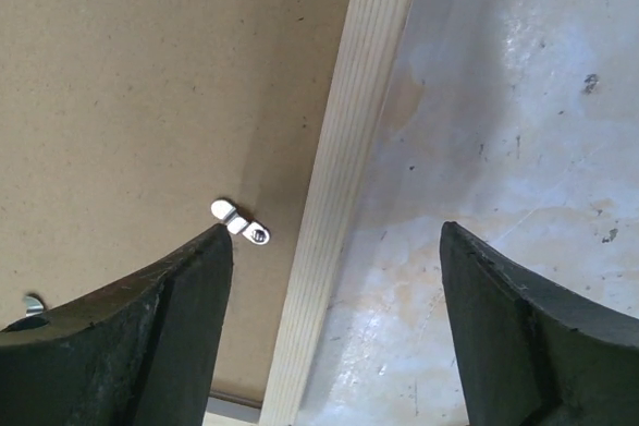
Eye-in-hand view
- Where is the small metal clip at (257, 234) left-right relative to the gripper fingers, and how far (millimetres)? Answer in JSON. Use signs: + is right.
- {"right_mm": -30}
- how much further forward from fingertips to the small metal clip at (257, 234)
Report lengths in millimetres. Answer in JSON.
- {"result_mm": 14}
